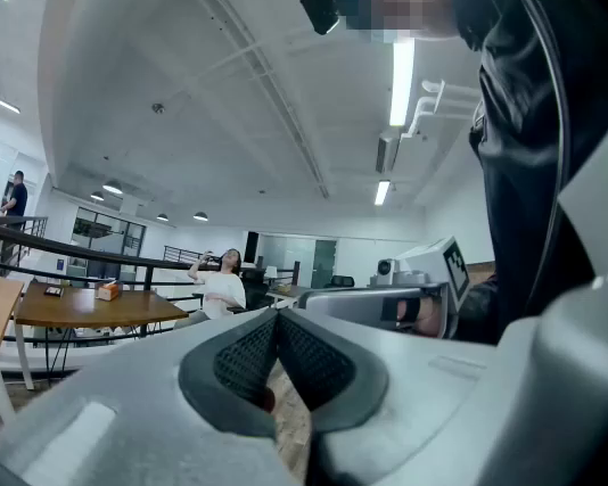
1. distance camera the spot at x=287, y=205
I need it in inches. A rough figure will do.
239 inches
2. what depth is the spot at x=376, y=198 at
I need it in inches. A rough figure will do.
157 inches
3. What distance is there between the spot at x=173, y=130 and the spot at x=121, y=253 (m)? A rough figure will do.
7.04 meters
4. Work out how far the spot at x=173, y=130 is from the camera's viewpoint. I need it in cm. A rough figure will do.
268 centimeters
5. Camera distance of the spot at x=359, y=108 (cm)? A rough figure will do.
218 centimeters
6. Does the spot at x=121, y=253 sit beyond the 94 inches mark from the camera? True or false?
True
